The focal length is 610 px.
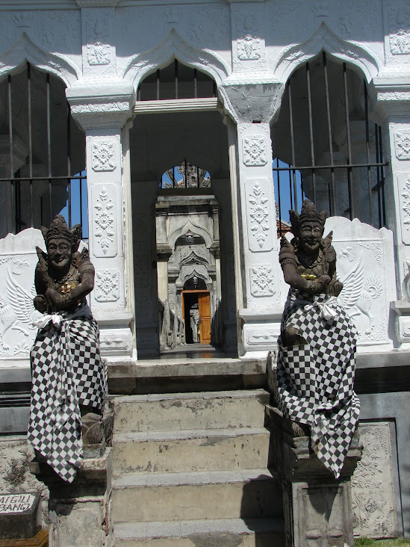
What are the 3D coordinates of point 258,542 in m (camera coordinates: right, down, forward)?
(0.45, 2.30, 5.24)

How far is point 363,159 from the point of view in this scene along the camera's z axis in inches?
406

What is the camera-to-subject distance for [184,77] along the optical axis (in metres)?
11.4

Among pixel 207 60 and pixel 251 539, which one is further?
pixel 207 60

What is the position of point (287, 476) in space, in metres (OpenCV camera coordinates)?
(0.69, 1.70, 5.15)

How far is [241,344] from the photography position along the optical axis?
24.8 ft

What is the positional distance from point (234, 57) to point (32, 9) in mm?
2680

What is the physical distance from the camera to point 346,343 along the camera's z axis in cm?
510

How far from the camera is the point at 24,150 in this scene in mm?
10119

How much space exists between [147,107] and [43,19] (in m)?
1.72

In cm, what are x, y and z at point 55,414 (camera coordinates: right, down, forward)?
(-120, 113, 493)

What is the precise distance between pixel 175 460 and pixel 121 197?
3.32 metres

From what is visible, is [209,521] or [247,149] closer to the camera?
[209,521]

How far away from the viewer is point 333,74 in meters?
10.6

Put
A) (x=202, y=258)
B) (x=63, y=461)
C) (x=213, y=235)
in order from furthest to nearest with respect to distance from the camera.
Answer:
(x=202, y=258) → (x=213, y=235) → (x=63, y=461)

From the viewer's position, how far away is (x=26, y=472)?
670 cm

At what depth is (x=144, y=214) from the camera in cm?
1272

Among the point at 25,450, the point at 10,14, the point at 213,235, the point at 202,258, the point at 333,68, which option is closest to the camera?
the point at 25,450

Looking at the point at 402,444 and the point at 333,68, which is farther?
the point at 333,68

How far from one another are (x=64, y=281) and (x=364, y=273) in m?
3.92

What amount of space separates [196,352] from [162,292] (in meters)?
9.77

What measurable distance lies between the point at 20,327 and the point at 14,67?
133 inches

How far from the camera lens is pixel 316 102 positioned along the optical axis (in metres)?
11.8
